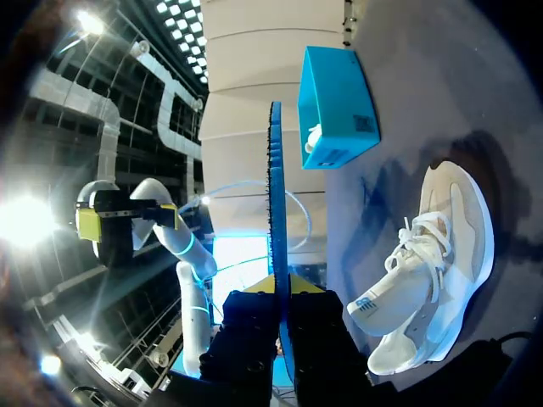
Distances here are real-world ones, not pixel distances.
spatial distance the spot at (x=236, y=93) to the spot at (x=361, y=73): 1.99 meters
distance from camera to the spot at (x=239, y=272): 1.84 meters
the spot at (x=236, y=93) z-depth: 1.82 meters
depth difference (the spot at (x=361, y=73) farther than the spot at (x=406, y=170)): 0.07 meters
estimated depth of the spot at (x=308, y=244): 2.09 meters
the spot at (x=185, y=178) range from camera: 6.33 meters
the spot at (x=361, y=81) observed depth: 0.33 meters
